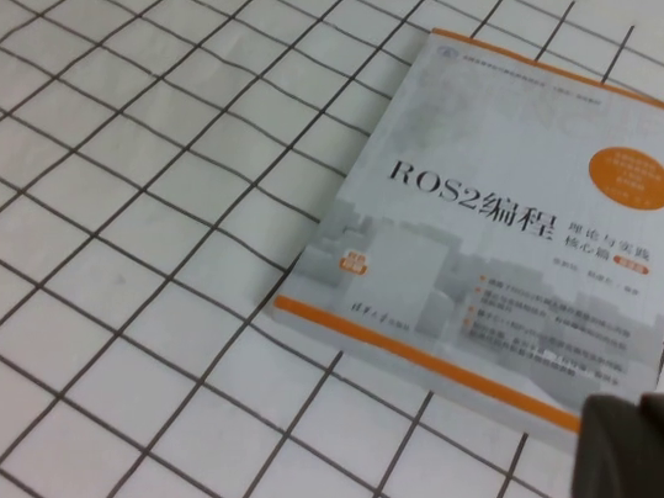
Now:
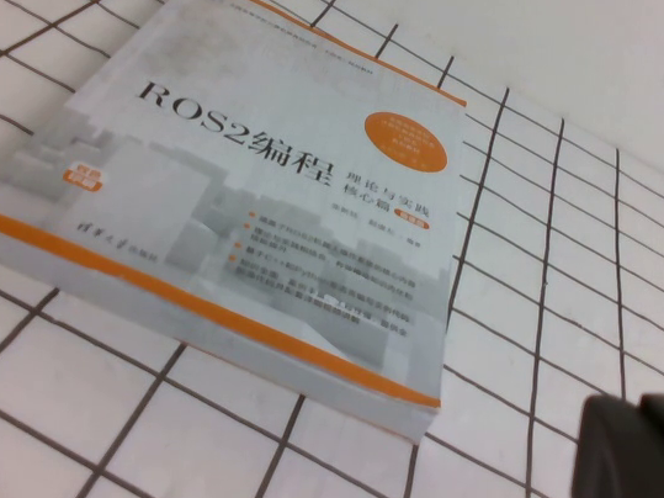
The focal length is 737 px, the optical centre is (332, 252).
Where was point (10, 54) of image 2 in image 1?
[294, 148]
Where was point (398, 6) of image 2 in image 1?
[633, 9]
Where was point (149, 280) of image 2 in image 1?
[404, 348]
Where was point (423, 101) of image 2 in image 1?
[652, 126]
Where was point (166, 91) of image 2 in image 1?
[411, 167]
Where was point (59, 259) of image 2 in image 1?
[341, 334]
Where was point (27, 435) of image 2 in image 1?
[330, 467]
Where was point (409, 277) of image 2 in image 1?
[624, 327]
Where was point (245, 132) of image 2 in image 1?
[477, 196]
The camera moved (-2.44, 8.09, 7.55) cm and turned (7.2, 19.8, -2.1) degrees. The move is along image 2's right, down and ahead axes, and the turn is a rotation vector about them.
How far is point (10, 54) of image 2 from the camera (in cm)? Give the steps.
Match in image 1: (294, 148)
Lens distortion: small
Without the rotation = (294, 148) rotated by (-7.2, -19.8, 2.1) degrees = (27, 231)
Disparity in y = 231 - 54 = 177 px
Pixels from centre = 231 - 252 = -21 px
Depth = (focal length * move down - pixels from centre * move ahead) / disparity = (737 * 8.09 - (-21) * 7.55) / 177 = (5962.33 - (-158.55)) / 177 = 6120.88 / 177 = 34.6 cm
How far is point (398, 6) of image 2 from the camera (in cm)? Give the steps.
Match in image 1: (633, 9)
Lens distortion: small
Without the rotation = (633, 9) rotated by (-7.2, -19.8, 2.1) degrees = (364, 128)
Disparity in y = 128 - 6 = 122 px
Pixels from centre = 128 - 252 = -124 px
Depth = (focal length * move down - pixels from centre * move ahead) / disparity = (737 * 8.09 - (-124) * 7.55) / 122 = (5962.33 - (-936.2)) / 122 = 6898.53 / 122 = 56.5 cm
